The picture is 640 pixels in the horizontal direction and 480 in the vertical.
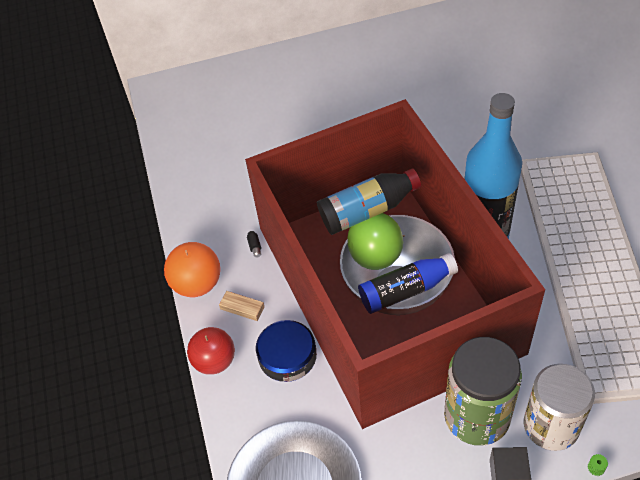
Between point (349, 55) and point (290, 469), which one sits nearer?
point (290, 469)

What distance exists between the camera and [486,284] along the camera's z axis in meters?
1.21

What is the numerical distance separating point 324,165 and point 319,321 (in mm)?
269

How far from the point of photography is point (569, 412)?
1.02 m

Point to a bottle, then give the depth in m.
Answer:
(496, 164), 1.126 m

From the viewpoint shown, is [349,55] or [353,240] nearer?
[353,240]

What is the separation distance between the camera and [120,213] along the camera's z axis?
232.4 cm

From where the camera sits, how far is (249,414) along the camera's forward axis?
1.17m

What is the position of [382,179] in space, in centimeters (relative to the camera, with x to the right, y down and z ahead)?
(8.7, -8.4, 117.6)

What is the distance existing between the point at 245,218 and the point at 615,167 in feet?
2.00

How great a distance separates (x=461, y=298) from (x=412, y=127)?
0.26 metres

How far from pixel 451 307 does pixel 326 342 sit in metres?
0.21

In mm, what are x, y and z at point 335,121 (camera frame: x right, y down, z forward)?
(27, -209, 1485)

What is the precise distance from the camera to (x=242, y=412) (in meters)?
1.17

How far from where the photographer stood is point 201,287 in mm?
1243

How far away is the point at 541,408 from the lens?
1.03 metres

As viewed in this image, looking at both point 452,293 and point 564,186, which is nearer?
point 452,293

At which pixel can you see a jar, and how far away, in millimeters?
(482, 390), 1004 millimeters

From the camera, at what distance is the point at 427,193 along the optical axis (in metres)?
1.30
